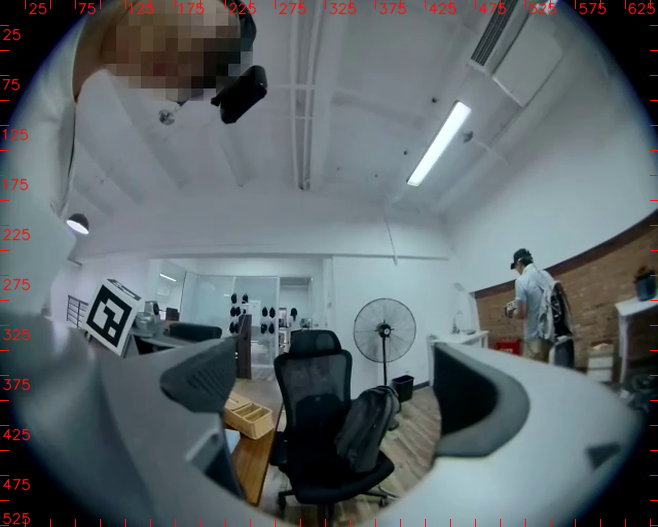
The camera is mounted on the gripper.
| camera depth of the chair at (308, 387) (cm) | 84 |
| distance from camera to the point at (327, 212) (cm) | 255 |
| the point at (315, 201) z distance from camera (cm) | 258 |
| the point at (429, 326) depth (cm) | 218 |
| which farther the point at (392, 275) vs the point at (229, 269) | point at (229, 269) |
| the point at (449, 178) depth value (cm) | 208 |
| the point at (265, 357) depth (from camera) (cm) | 348 |
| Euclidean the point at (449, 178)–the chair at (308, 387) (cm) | 340 |
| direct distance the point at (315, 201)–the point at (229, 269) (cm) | 315 |
